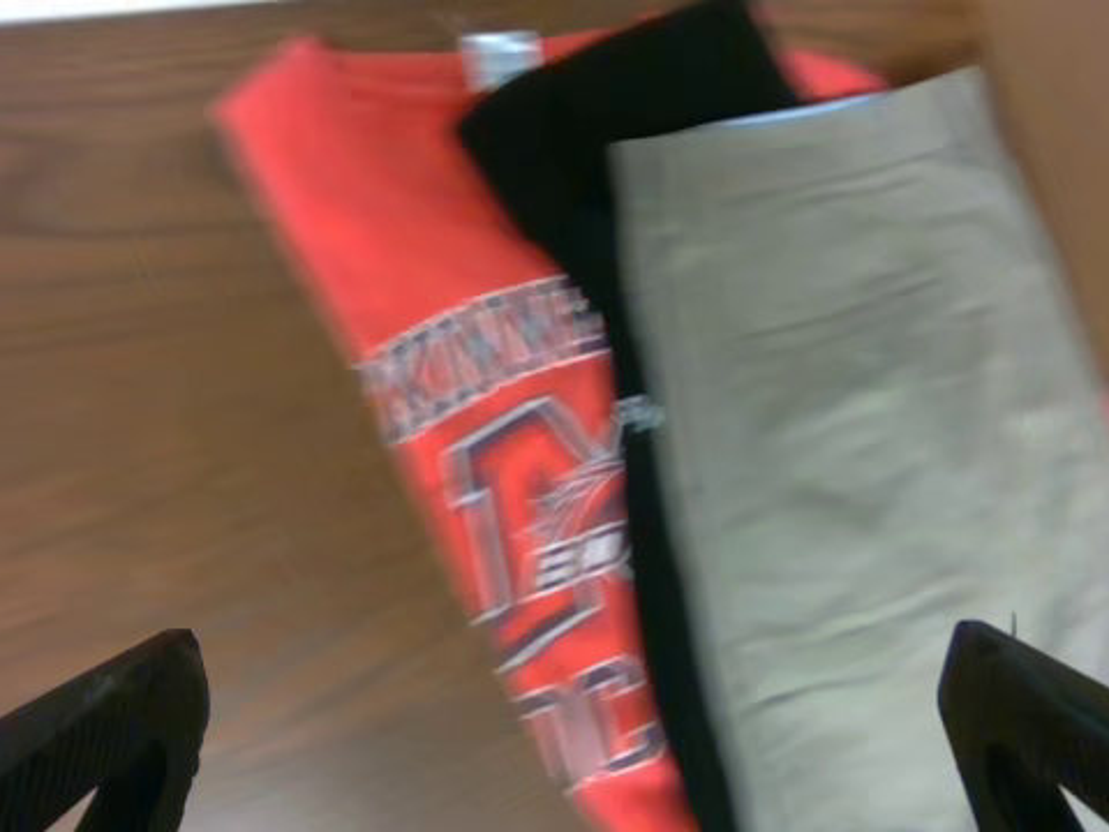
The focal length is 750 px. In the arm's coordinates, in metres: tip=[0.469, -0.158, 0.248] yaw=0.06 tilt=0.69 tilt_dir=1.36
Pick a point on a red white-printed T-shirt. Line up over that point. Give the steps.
Red white-printed T-shirt: pixel (467, 331)
Spot straight below the gripper: (447, 616)
Gap right in the image ~ 0.003 m
Gap up in the image ~ 0.130 m
Image right, in the arm's axes = (cos(yaw), sin(yaw)) = (cos(0.06), sin(0.06)) = (0.998, 0.060)
Image up, in the arm's axes = (-sin(yaw), cos(yaw)) = (-0.060, 0.998)
Move = gap right * image right + gap up * image up = 0.003 * (0.998, 0.060) + 0.130 * (-0.060, 0.998) = (-0.005, 0.130) m
New position = tip + move = (0.469, -0.158) + (-0.005, 0.130) = (0.464, -0.028) m
Distance to move = sqrt((-0.005)**2 + 0.130**2) = 0.130 m
Lined up before moving (within 0.02 m)? 0.130 >= 0.02, so no
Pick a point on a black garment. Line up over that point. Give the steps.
Black garment: pixel (682, 72)
Spot straight below the gripper: (447, 616)
Gap right in the image ~ 0.103 m
Gap up in the image ~ 0.265 m
Image right, in the arm's axes = (cos(yaw), sin(yaw)) = (cos(0.06), sin(0.06)) = (0.998, 0.060)
Image up, in the arm's axes = (-sin(yaw), cos(yaw)) = (-0.060, 0.998)
Move = gap right * image right + gap up * image up = 0.103 * (0.998, 0.060) + 0.265 * (-0.060, 0.998) = (0.087, 0.271) m
New position = tip + move = (0.469, -0.158) + (0.087, 0.271) = (0.556, 0.113) m
Distance to move = sqrt(0.087**2 + 0.271**2) = 0.285 m
Lined up before moving (within 0.02 m)? 0.285 >= 0.02, so no
